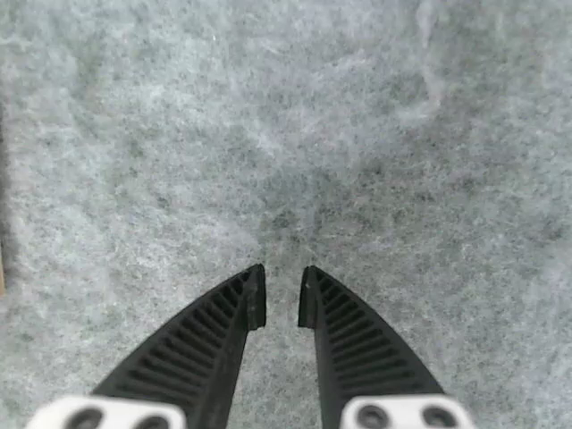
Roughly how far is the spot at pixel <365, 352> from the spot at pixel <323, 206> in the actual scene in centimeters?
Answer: 5.4
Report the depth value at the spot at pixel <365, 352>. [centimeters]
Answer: 9.3
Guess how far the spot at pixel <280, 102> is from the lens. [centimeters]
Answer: 12.9
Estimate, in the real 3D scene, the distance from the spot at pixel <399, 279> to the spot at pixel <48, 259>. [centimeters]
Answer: 11.8
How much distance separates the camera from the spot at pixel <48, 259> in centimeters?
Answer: 13.4
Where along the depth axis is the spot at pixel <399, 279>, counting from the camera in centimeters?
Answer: 13.9
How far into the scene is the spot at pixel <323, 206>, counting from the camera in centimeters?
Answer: 13.5
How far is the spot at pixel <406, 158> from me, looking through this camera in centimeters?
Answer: 13.3
